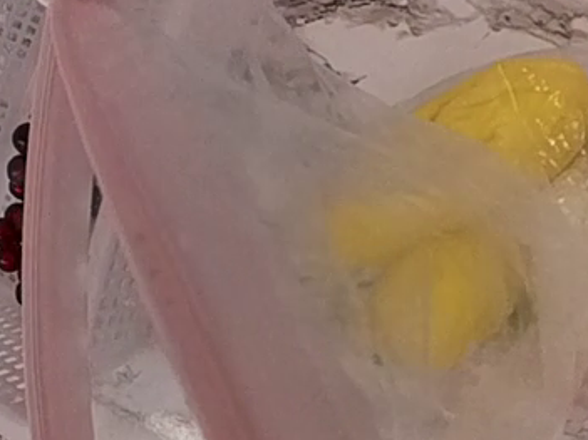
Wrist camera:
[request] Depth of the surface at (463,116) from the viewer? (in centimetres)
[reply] approx. 20.6 centimetres
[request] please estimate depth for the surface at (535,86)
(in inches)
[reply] approx. 7.5 inches
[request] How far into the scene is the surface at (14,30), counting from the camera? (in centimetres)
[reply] approx. 42.3 centimetres
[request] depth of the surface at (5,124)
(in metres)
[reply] approx. 0.443 metres
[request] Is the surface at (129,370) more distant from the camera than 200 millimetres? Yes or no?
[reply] yes
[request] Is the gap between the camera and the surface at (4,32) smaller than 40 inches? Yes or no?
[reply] yes
